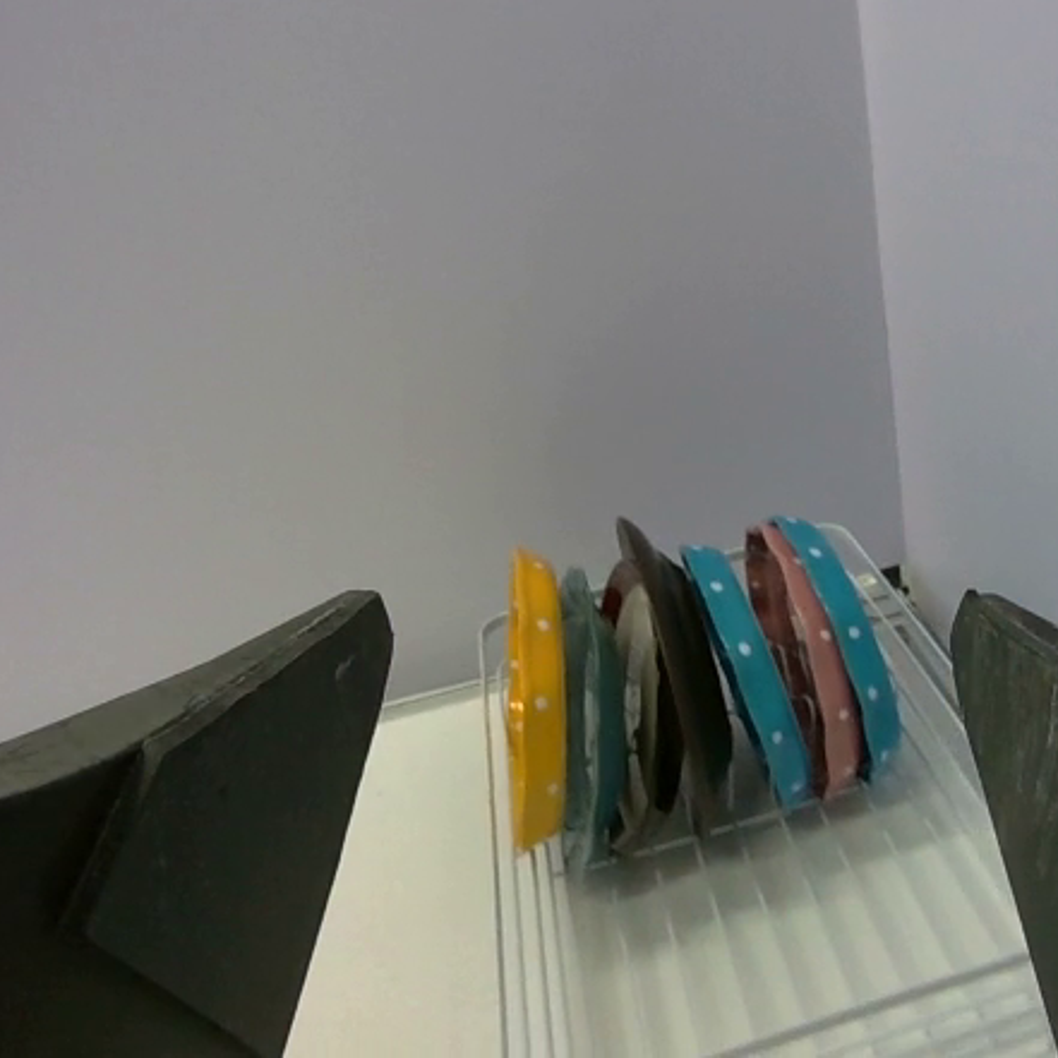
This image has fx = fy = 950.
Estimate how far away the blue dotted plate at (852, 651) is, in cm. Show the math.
Physical size ≈ 15.3 cm
Edge pixels: (810, 524), (887, 759)
Size in the image = √((887 - 810)² + (759 - 524)²) = 247 px
Distance = focal length × physical size / size in the image = 950 × 15.3 / 247 = 58.8 cm
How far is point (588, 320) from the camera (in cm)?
75.3
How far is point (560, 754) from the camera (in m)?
0.527
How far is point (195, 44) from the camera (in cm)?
61.9
